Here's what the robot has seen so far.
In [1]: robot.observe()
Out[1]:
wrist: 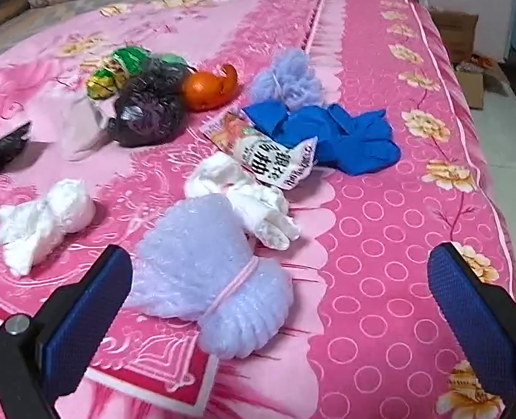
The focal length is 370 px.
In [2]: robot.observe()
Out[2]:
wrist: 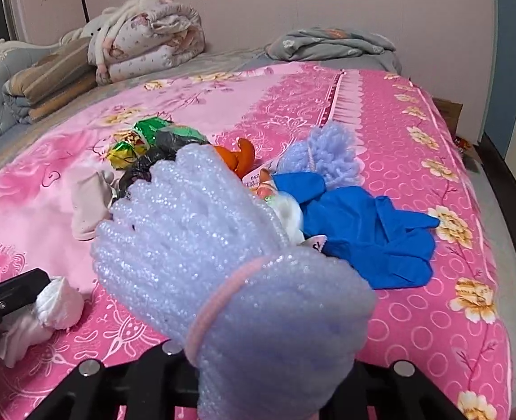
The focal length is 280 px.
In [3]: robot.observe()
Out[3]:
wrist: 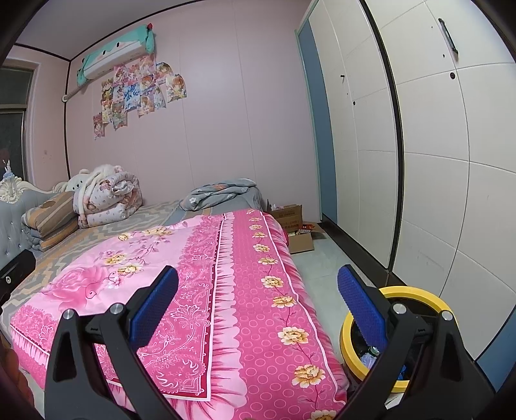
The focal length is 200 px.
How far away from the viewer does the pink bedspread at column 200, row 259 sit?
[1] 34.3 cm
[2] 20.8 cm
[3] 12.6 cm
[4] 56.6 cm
4
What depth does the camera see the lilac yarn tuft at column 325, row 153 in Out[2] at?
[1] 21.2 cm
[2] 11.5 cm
1
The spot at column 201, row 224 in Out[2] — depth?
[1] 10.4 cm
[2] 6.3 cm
2
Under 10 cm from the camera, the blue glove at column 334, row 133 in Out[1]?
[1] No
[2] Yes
1
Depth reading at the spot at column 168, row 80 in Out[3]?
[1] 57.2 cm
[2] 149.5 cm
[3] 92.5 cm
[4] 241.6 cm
2
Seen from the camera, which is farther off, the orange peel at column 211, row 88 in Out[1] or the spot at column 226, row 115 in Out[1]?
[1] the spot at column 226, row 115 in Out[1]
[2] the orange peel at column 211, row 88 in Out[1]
2
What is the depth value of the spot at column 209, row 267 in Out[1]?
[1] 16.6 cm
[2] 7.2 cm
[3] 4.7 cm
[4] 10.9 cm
1
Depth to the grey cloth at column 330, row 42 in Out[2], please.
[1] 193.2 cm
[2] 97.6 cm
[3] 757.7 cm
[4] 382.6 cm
2
